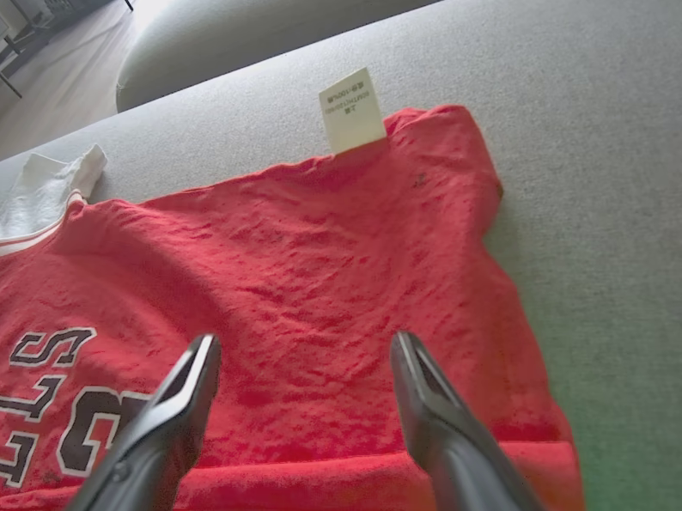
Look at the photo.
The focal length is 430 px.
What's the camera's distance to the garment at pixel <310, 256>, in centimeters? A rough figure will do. 19 centimeters
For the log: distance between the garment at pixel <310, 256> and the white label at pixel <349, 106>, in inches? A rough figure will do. 3 inches
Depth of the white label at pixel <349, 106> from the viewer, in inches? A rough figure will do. 8 inches
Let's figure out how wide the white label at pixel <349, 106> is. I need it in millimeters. 25 millimeters
